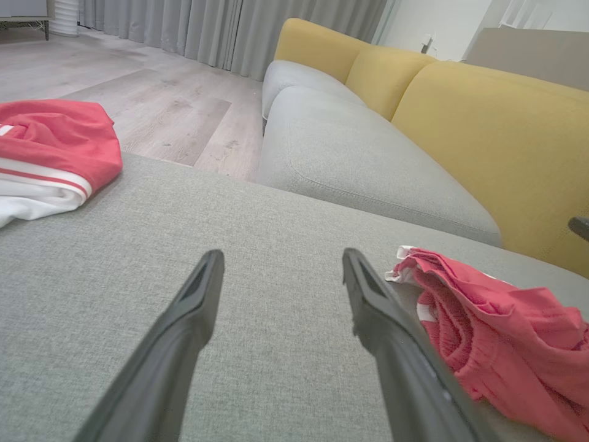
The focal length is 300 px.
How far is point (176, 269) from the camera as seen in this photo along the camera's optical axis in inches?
8.99

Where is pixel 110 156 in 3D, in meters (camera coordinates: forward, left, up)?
(0.327, 0.206, 0.072)

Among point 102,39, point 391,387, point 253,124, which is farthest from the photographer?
point 102,39

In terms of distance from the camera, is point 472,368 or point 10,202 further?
point 10,202

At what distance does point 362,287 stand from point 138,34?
13.121 feet

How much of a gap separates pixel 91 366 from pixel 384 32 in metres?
3.544

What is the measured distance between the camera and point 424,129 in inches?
49.97

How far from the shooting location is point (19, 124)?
0.264 m

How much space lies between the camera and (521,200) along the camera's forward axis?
750 mm

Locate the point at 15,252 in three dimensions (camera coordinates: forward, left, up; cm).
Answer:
(19.7, 19.7, -2.2)

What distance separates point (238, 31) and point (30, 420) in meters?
3.729

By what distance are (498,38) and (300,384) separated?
6.095 ft

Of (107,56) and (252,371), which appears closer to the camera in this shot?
(252,371)

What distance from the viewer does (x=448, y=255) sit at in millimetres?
393

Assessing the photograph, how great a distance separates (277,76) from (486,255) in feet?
5.620

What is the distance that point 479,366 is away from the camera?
0.192 metres

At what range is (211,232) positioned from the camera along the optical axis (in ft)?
0.915

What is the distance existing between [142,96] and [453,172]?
1696mm

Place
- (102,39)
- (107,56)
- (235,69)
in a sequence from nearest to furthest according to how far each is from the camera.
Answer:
(107,56)
(102,39)
(235,69)

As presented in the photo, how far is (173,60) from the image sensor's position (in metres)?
2.899

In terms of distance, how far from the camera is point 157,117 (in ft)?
5.014

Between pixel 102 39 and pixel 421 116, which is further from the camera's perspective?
pixel 102 39

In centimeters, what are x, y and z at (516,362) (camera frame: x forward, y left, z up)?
(19.2, -14.5, -9.2)
